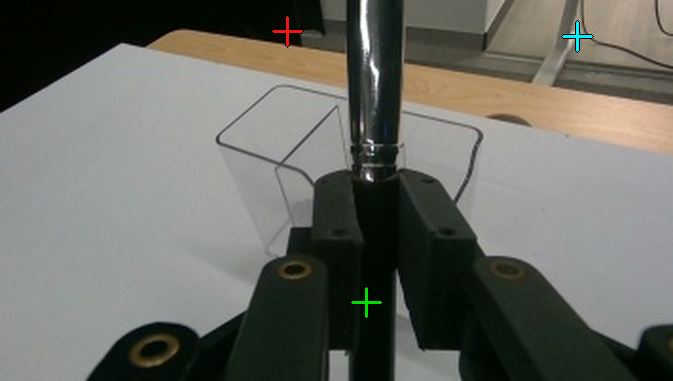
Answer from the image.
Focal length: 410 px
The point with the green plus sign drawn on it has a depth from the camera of 9.6 cm.
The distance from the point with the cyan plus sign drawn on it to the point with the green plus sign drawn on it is 206.6 cm.
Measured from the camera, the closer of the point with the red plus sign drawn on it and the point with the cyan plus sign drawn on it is the point with the red plus sign drawn on it.
